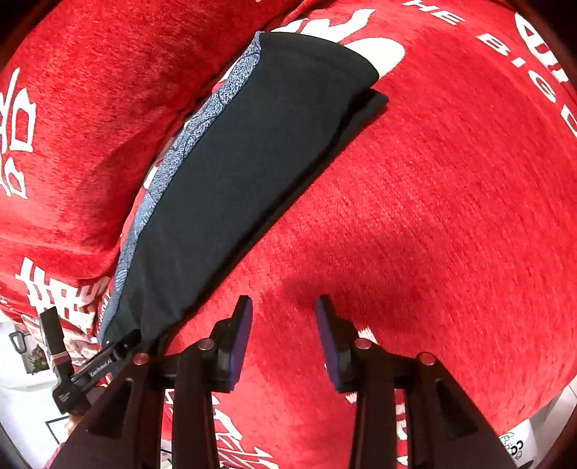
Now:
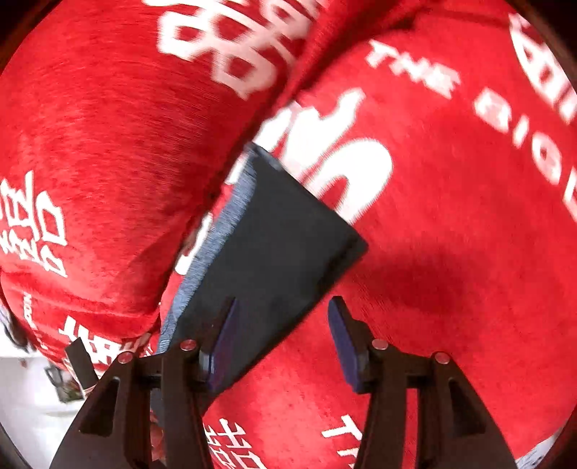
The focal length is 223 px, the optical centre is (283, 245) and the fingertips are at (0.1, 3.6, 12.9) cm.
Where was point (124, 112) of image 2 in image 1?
out of view
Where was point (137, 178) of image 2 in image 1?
[129, 58]
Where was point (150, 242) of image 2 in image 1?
[122, 140]
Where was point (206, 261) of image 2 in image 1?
[183, 149]
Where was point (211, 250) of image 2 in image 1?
[192, 136]
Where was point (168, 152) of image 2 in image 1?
[170, 34]
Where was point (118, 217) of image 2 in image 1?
[95, 105]
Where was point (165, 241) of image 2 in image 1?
[138, 145]
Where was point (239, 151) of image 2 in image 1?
[239, 54]
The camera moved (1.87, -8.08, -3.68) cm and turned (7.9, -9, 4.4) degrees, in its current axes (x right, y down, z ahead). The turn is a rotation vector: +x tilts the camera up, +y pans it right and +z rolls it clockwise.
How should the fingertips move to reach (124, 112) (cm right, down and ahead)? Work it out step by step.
In image 1: out of view, so can't triangulate
Estimated depth ≈ 14.6 cm
Right of the camera ≈ -15.6 cm
Down from the camera ≈ -13.1 cm
Offset = (right, down, depth) - fingertips = (-15.6, -13.1, 14.6) - (0.1, 3.6, 12.9) = (-15.7, -16.7, 1.7) cm
Would the fingertips close on that exact spot? no
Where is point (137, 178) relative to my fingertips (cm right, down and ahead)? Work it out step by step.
In image 1: (129, 58)
Lens distortion: too large to triangulate
Estimated depth ≈ 20.5 cm
Right of the camera ≈ -16.6 cm
Down from the camera ≈ -7.7 cm
Offset = (right, down, depth) - fingertips = (-16.6, -7.7, 20.5) - (0.1, 3.6, 12.9) = (-16.7, -11.3, 7.6) cm
Would the fingertips close on that exact spot? no
